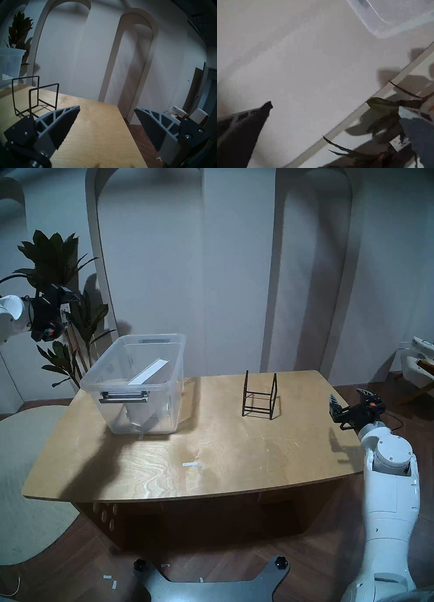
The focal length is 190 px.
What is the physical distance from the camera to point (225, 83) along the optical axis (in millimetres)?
1378

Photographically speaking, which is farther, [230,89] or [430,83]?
[230,89]

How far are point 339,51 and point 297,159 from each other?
2.757 feet

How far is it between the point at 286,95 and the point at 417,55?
109.6cm

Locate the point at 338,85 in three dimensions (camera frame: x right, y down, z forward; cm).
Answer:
(9.3, 2.1, 142.6)

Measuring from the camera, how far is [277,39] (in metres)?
1.35

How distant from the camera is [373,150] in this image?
1230 mm

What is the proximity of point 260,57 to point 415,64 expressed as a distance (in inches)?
45.48

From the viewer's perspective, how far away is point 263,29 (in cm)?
122.7

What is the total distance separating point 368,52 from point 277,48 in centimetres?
69.9

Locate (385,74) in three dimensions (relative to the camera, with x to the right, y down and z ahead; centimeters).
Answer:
(47.2, -6.8, 144.9)

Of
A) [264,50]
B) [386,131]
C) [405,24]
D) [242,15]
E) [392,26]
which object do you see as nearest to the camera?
[405,24]

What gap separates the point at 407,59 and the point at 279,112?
1072 millimetres

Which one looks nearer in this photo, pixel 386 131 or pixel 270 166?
pixel 386 131

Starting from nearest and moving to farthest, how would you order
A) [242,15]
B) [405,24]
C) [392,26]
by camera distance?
[405,24] → [392,26] → [242,15]

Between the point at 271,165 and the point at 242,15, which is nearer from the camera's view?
the point at 242,15

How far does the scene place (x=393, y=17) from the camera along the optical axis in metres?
0.41

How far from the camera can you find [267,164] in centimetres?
138.9

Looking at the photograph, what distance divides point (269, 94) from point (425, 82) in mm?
1130

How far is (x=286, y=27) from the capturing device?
1.29m

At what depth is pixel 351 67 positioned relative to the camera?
4.704ft

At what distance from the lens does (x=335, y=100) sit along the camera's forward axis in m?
1.42

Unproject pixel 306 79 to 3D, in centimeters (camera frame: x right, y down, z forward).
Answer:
(-14.3, -3.0, 141.3)
